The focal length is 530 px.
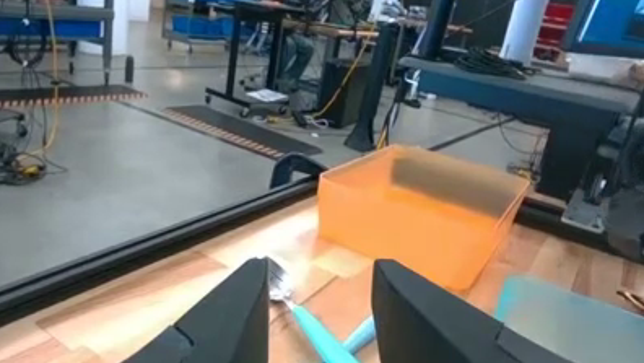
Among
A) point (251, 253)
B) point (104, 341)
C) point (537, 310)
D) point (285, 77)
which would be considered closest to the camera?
point (104, 341)

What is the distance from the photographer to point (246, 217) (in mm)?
584

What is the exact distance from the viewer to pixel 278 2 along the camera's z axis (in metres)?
4.83

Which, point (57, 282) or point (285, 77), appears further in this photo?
point (285, 77)

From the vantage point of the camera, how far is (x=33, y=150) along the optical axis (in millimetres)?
3152

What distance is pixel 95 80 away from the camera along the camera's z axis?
4.89m

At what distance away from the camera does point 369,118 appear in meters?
4.43

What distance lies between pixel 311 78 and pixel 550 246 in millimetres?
4930

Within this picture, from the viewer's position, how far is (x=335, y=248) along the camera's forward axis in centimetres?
56.5

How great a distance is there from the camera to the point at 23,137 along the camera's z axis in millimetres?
3298

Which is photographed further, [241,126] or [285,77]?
[285,77]

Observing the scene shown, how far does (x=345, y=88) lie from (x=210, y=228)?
14.779 ft

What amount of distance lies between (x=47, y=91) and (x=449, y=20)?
3.92 metres

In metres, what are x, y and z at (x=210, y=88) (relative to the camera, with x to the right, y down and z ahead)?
(-1.156, -0.953, 5.348)

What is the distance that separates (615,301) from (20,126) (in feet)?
11.89

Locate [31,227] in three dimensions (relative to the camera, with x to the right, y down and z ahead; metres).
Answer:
(-1.322, 0.206, 2.273)

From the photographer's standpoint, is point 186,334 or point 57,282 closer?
point 186,334

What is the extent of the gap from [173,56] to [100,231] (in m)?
4.33

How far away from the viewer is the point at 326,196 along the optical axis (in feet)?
1.87

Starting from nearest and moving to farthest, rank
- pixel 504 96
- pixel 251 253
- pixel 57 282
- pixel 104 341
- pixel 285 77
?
pixel 104 341
pixel 57 282
pixel 251 253
pixel 504 96
pixel 285 77

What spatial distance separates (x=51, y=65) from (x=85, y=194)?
8.789ft

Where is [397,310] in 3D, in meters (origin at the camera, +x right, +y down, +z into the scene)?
(0.012, 0.022, 0.089)

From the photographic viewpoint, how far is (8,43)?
3879 mm
